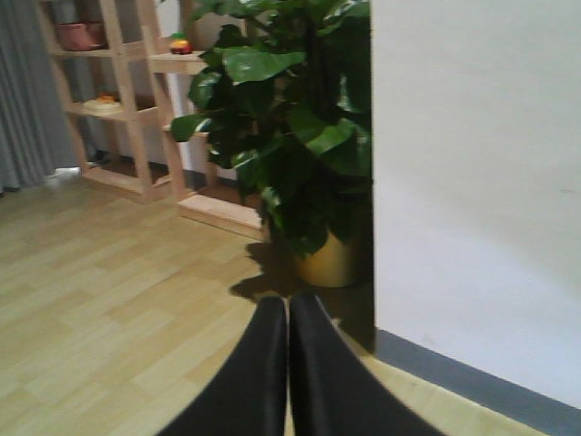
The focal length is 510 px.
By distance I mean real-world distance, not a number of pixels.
The vector from pixel (176, 107) to pixel (439, 206) has a length of 1.83 m.
Of pixel (397, 192) and pixel (205, 256), the shallower in depth is pixel (397, 192).
As far as I can tell, pixel (11, 71) is 3.04 m from the camera.
